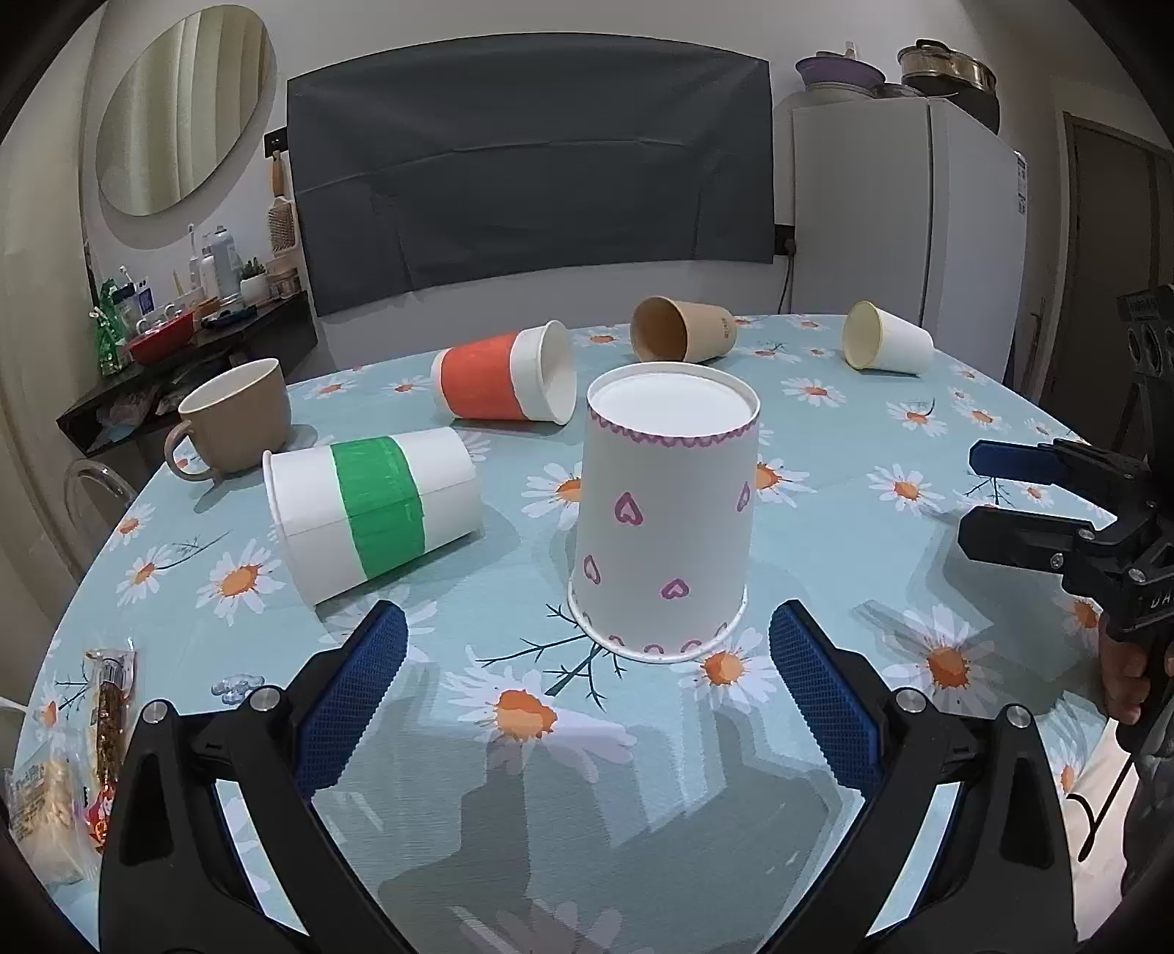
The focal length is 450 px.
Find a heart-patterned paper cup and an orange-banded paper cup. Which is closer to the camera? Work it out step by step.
Heart-patterned paper cup: at (665, 514), depth ≈ 12.8 cm
Orange-banded paper cup: at (506, 375), depth ≈ 27.8 cm
Compare the depths: 12.8 < 27.8
Closer to the camera: heart-patterned paper cup
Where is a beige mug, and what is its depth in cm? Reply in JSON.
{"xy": [235, 418], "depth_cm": 25.8}
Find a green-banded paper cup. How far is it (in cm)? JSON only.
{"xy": [375, 505], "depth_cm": 16.6}
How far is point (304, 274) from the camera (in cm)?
80.6
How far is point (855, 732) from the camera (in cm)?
6.2
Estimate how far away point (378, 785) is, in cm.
11.3
